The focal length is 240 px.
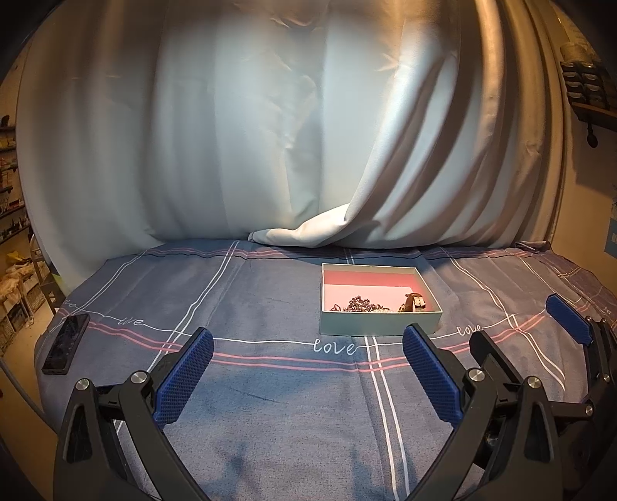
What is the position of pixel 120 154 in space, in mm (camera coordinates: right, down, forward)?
(-482, -270, 418)

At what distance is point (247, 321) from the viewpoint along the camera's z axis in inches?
14.89

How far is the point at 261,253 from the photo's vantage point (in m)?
0.620

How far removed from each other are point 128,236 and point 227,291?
41.8cm

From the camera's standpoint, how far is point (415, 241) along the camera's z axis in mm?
586

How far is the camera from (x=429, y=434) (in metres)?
0.185

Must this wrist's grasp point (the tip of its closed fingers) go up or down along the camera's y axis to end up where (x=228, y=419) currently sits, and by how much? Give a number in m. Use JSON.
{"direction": "down", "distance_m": 0.144}

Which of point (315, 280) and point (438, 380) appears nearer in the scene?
point (438, 380)

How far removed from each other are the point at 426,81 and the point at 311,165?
0.336 meters

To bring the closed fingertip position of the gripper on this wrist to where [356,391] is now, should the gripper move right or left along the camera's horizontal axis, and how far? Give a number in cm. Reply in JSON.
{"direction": "right", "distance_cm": 6.1}

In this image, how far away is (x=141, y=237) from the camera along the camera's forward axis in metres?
0.609

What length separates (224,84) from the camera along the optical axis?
0.367 metres

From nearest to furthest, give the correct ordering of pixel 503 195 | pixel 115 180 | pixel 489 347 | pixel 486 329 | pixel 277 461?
pixel 489 347
pixel 277 461
pixel 486 329
pixel 115 180
pixel 503 195

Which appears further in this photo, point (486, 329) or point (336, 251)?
point (336, 251)

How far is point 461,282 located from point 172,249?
2.605 ft

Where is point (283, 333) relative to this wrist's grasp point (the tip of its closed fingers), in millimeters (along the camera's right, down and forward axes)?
(-38, 81, 225)

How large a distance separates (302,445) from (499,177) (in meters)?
0.803

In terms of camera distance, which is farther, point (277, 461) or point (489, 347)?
point (277, 461)

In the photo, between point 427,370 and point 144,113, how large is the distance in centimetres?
66.2

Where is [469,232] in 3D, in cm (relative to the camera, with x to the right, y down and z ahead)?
(49.7, -8.3, 60.2)

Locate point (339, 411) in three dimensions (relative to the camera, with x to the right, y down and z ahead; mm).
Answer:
(36, 174, 229)

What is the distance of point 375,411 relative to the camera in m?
0.228

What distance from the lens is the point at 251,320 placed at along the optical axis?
0.380m

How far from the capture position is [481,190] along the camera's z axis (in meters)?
0.503

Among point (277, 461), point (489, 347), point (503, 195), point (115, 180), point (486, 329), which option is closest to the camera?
point (489, 347)

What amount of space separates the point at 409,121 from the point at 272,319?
0.431m

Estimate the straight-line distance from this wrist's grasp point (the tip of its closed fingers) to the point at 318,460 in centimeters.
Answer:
16.7
